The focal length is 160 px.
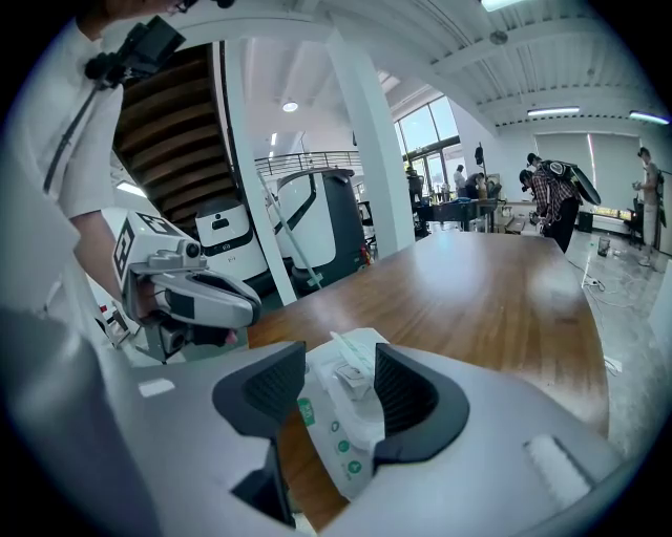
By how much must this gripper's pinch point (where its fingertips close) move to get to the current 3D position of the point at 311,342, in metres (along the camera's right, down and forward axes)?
(-0.041, 0.086, 0.164)

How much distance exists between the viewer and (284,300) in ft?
3.414

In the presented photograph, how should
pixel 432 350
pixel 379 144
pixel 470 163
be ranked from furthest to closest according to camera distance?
1. pixel 470 163
2. pixel 379 144
3. pixel 432 350

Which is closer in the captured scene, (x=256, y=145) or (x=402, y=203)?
(x=402, y=203)

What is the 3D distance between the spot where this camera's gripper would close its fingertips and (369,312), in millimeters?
225

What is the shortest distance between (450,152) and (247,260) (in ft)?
22.887

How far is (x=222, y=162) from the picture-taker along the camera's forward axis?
1.620 metres

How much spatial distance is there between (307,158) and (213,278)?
301.18 inches

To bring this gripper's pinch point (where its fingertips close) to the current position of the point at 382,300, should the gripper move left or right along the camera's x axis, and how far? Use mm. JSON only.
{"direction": "right", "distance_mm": 108}

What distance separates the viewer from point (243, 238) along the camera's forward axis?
145.4 cm

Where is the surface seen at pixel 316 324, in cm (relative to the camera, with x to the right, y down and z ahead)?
(-4.4, 12.2, 31.7)

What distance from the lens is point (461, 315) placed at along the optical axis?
22.9 centimetres

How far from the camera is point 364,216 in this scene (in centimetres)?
284.3

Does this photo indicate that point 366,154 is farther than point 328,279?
No

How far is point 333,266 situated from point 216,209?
1.271 m

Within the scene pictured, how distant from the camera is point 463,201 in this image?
106.0 cm

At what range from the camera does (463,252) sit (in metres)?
0.467

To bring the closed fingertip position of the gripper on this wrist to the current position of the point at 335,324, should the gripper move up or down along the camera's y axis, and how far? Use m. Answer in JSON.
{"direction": "down", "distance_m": 0.064}

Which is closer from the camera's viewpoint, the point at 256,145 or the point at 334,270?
the point at 334,270

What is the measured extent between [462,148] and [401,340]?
651.7cm

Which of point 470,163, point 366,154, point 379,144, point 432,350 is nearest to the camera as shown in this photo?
point 432,350

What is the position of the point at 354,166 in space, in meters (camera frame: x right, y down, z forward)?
(0.804, -4.786, 6.797)

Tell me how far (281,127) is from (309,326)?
24.613 ft

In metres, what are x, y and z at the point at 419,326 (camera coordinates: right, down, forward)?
(0.138, 0.102, 0.240)

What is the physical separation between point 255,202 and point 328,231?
0.639 meters

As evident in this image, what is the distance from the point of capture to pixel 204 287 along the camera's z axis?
0.108m

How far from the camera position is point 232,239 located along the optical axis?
1.388 m
